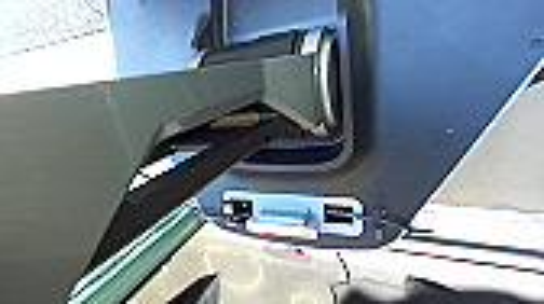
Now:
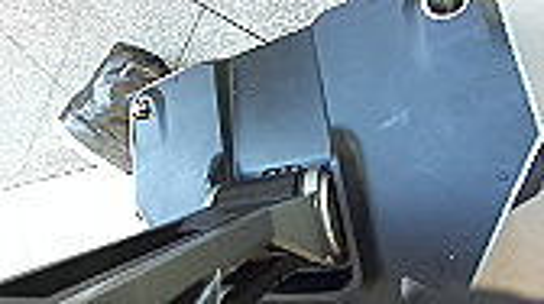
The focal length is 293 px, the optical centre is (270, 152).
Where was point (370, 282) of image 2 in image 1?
[360, 156]
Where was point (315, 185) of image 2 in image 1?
[316, 47]
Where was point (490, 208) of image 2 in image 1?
[509, 80]
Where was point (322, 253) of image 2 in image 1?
[315, 120]
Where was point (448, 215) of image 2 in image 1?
[459, 88]
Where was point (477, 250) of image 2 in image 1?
[480, 126]
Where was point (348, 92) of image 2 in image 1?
out of view
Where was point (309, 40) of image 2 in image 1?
out of view
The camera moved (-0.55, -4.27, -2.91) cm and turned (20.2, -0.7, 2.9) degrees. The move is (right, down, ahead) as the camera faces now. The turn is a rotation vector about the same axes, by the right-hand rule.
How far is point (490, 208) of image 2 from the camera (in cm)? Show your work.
Same point in image 1: (509, 80)
Lens distortion: small
Without the rotation = (509, 80) rotated by (-20.2, 0.7, -2.9) degrees = (506, 173)
Parallax in y = 173 - 208 = -35 px
Pixels from centre = 173 - 152 = 21 px
Depth = (focal length * move down - pixels from centre * move ahead) / parallax = (293 * (-4.27) - 21 * (-2.91)) / (-35) = (-1251.11 - (-61.11)) / (-35) = -1190 / (-35) = 34.0 cm
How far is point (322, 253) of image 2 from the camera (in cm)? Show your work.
Same point in image 1: (315, 120)
Lens distortion: small
Without the rotation = (315, 120) rotated by (-20.2, 0.7, -2.9) degrees = (321, 222)
Parallax in y = 222 - 253 = -31 px
Pixels from centre = 222 - 152 = 70 px
Depth = (focal length * move down - pixels from centre * move ahead) / parallax = (293 * (-4.27) - 70 * (-2.91)) / (-31) = (-1251.11 - (-203.7)) / (-31) = -1047.41 / (-31) = 33.8 cm
